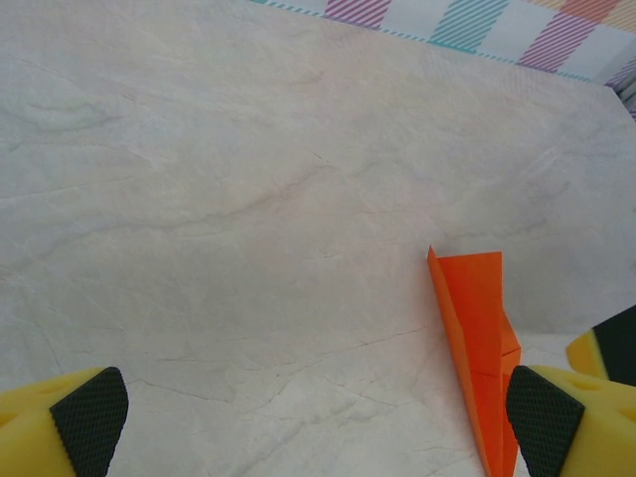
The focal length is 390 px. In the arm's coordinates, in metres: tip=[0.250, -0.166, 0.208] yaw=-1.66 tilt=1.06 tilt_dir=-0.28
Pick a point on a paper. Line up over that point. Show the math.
Paper: pixel (476, 318)
Spot straight below the gripper: (217, 452)
Gap right in the picture ~ 0.192 m
Gap up in the picture ~ 0.097 m
Picture right, in the arm's axes = (cos(yaw), sin(yaw)) = (cos(-1.66), sin(-1.66)) = (-0.089, -0.996)
Picture up, in the arm's axes = (-sin(yaw), cos(yaw)) = (0.996, -0.089)
Move = gap right * picture right + gap up * picture up = 0.192 * (-0.089, -0.996) + 0.097 * (0.996, -0.089) = (0.080, -0.200) m
New position = tip + move = (0.250, -0.166) + (0.080, -0.200) = (0.330, -0.366) m
Length of the move = sqrt(0.080**2 + (-0.200)**2) = 0.215 m
Lined up before moving (within 0.02 m)? 0.215 >= 0.02, so no
